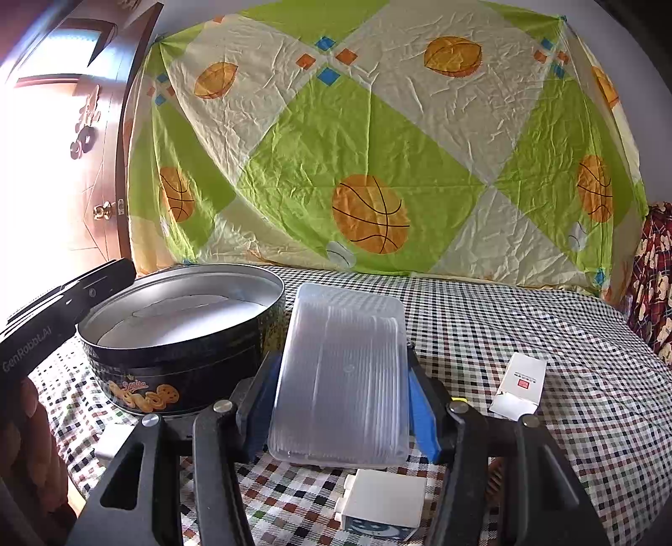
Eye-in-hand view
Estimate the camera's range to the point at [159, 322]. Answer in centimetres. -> Approximately 31 centimetres.
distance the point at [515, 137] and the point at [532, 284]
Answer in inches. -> Approximately 12 inches.
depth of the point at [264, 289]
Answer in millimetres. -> Approximately 353 millimetres.
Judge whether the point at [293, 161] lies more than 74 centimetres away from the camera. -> No.
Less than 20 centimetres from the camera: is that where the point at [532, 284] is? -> No.
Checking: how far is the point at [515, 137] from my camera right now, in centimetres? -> Approximately 36 centimetres.
